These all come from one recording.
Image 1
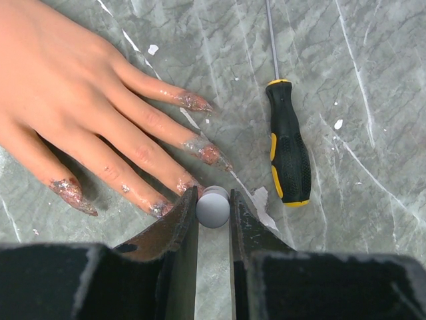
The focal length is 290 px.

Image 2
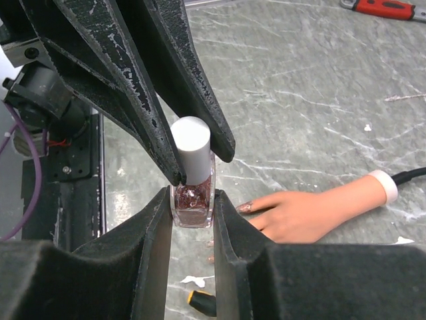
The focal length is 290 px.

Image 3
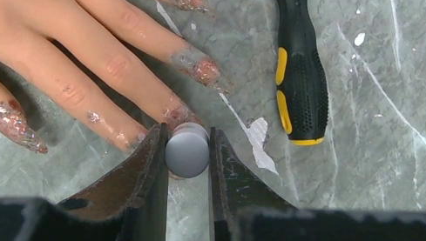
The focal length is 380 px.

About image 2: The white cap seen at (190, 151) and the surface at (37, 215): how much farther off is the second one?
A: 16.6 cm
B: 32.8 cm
B
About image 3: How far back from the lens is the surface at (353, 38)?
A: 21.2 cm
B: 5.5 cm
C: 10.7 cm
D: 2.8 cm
A
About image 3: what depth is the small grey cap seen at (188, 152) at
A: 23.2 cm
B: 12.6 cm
B
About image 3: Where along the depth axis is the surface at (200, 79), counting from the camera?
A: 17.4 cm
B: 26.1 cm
A
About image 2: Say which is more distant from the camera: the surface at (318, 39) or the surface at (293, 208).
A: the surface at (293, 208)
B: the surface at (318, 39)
B
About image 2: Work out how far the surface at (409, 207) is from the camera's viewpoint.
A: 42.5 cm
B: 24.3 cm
A
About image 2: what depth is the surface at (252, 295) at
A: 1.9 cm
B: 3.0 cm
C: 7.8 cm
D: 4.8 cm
D
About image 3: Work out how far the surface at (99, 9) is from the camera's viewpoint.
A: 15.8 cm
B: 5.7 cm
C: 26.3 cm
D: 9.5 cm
A
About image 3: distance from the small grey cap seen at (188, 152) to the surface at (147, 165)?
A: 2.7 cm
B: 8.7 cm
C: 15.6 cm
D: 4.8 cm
A
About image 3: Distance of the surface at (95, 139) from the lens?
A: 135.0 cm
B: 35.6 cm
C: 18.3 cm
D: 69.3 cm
C
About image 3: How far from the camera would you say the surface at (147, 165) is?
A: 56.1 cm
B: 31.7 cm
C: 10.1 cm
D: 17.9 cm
C
